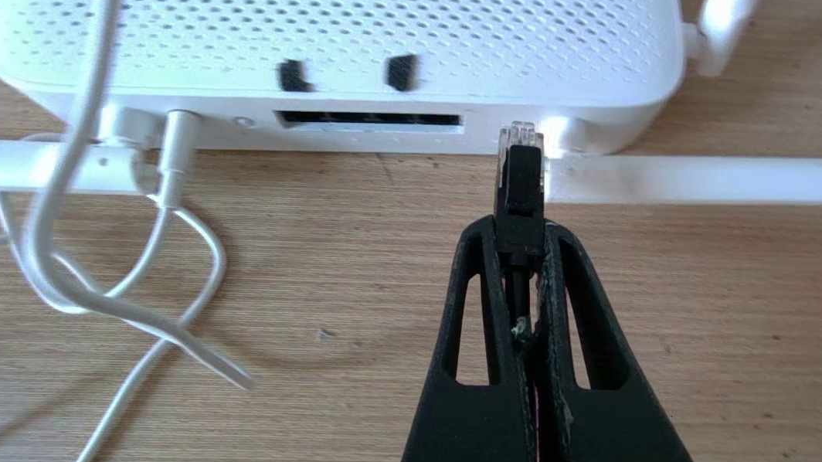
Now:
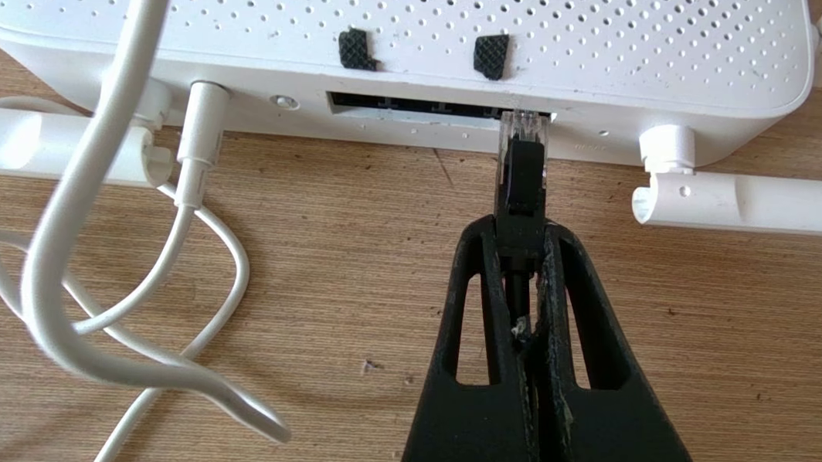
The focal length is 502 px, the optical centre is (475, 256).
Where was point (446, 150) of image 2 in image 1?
[387, 153]
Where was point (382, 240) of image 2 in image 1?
[334, 231]
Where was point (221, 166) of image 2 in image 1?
[202, 178]
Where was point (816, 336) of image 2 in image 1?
[721, 295]
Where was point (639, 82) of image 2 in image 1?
[525, 83]
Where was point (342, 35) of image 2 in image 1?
[281, 66]
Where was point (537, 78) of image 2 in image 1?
[439, 87]
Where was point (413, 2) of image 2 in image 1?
[336, 35]
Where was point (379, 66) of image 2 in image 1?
[310, 88]
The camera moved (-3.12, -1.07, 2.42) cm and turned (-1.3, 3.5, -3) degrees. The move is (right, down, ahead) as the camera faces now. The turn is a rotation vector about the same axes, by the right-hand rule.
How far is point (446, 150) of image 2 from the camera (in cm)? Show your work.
In image 1: (387, 153)
Lens distortion: small
Corrected for the turn = (387, 153) rotated by (1.3, -3.5, 3) degrees = (360, 134)
Shift in x = 360 − 446 = -86 px
Pixels from centre = 360 − 475 = -115 px
Depth = (focal length × move right − pixels from centre × move ahead) ÷ shift = (502 × (-3.12) − (-115) × 2.42) ÷ (-86) = (-1566.24 − (-278.3)) ÷ (-86) = -1287.94 ÷ (-86) = 15.0 cm
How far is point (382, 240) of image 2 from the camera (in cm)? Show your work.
In image 1: (334, 231)
Lens distortion: small
Corrected for the turn = (334, 231) rotated by (1.3, -3.5, 3) degrees = (302, 211)
Shift in x = 302 − 382 = -80 px
Pixels from centre = 302 − 475 = -173 px
Depth = (focal length × move right − pixels from centre × move ahead) ÷ shift = (502 × (-3.12) − (-173) × 2.42) ÷ (-80) = (-1566.24 − (-418.66)) ÷ (-80) = -1147.58 ÷ (-80) = 14.3 cm
